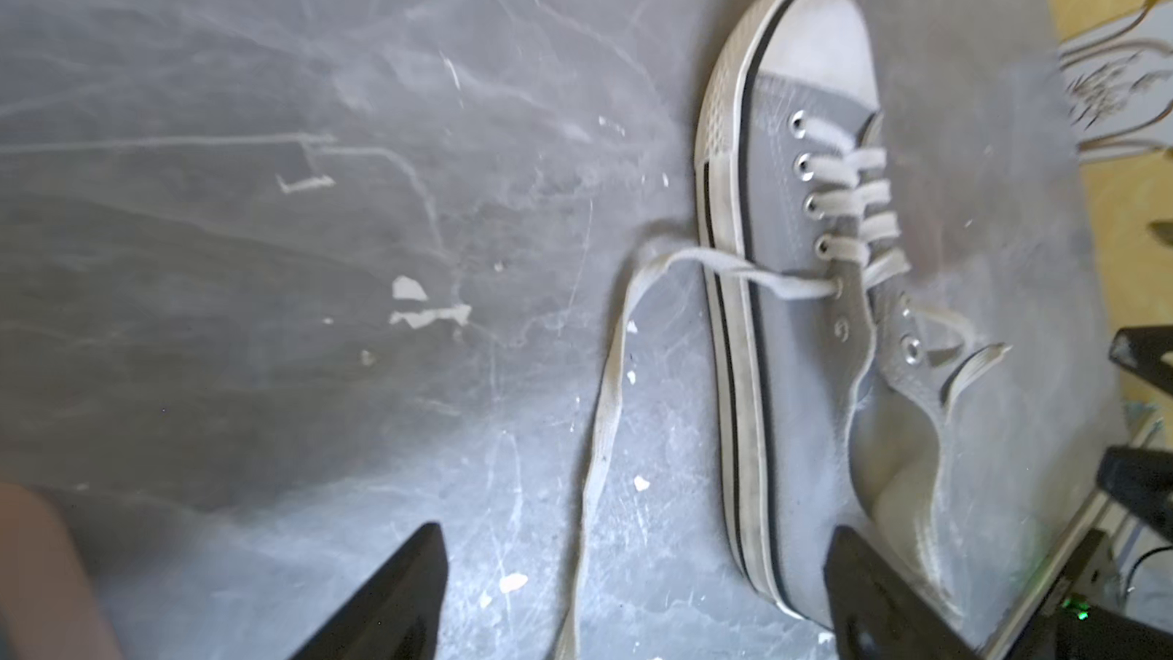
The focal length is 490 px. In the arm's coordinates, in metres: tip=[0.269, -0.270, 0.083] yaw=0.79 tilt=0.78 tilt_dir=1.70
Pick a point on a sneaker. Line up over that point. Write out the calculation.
Sneaker: at (836, 390)
Where the gripper would land: (505, 464)
Gap right in the picture ~ 0.125 m
Gap up in the picture ~ 0.019 m
Picture right, in the arm's axes = (cos(yaw), sin(yaw)) = (cos(0.79), sin(0.79)) = (0.704, 0.710)
Picture up, in the arm's axes = (-sin(yaw), cos(yaw)) = (-0.710, 0.704)
Move = gap right * picture right + gap up * picture up = 0.125 * (0.704, 0.710) + 0.019 * (-0.710, 0.704) = (0.075, 0.102) m
Goal = tip + move = (0.269, -0.270) + (0.075, 0.102) = (0.344, -0.168) m
Length of the move = sqrt(0.075**2 + 0.102**2) = 0.127 m
Lined up to begin with (within 0.02 m)? 0.127 >= 0.02, so no
